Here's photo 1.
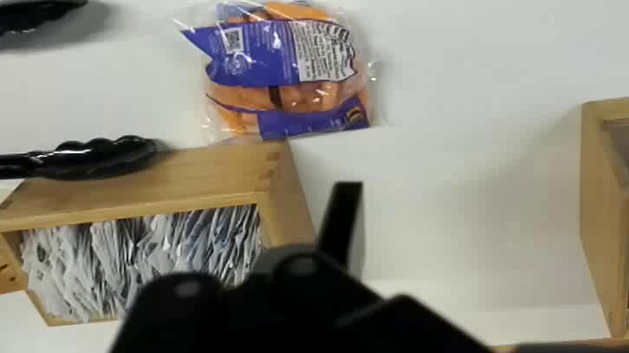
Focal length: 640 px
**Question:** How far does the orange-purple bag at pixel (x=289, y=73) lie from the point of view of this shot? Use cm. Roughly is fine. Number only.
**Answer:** 36

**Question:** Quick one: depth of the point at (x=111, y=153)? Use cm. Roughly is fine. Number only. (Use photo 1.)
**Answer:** 43

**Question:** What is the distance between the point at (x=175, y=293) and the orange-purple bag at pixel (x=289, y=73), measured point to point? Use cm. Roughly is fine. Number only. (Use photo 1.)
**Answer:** 26

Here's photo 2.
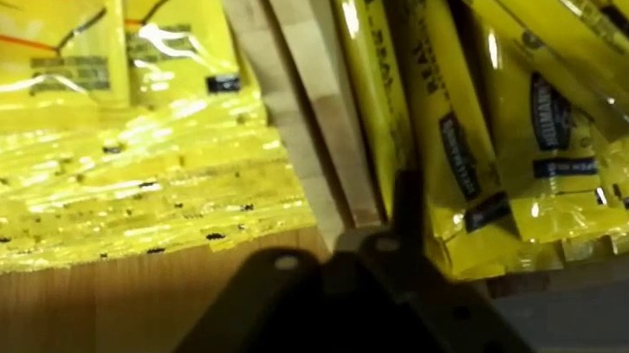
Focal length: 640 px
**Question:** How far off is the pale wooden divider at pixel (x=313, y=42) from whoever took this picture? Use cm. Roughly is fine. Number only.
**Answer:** 14

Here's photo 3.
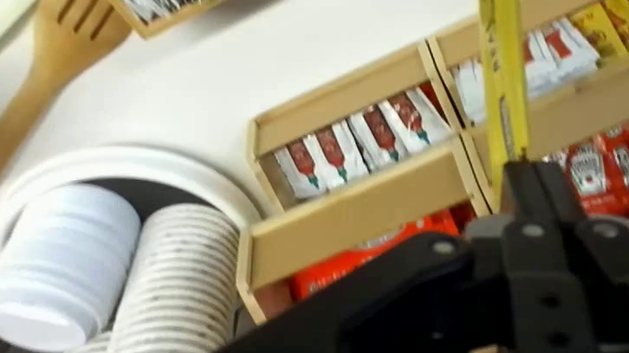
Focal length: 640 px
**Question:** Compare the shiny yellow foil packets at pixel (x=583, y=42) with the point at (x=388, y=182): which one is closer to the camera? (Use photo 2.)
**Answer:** shiny yellow foil packets at pixel (x=583, y=42)

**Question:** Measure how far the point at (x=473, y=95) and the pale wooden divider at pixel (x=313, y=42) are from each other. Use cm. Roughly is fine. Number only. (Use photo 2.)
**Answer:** 5

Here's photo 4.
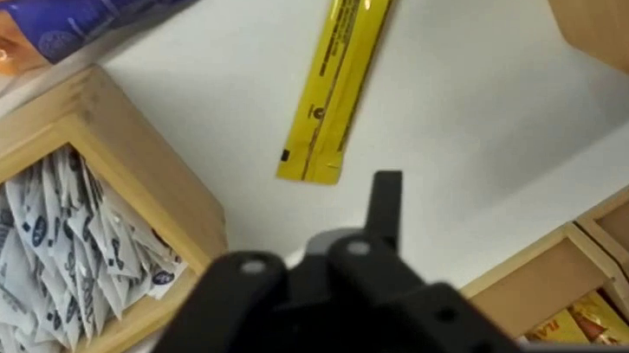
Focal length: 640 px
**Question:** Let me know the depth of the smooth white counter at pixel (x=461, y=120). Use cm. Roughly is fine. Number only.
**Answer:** 32

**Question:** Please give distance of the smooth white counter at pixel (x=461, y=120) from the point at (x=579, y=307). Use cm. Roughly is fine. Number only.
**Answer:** 12

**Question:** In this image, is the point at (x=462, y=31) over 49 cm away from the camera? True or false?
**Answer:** False.

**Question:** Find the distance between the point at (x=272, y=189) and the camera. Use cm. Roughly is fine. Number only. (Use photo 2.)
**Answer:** 20

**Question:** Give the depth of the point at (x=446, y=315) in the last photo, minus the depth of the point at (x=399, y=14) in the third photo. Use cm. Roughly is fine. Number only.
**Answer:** -40

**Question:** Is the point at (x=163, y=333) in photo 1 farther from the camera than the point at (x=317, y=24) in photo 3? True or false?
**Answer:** False.

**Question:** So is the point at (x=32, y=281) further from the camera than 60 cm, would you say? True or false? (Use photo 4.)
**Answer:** False.

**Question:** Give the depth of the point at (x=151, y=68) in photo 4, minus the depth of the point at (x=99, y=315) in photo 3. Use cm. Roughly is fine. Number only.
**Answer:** -24

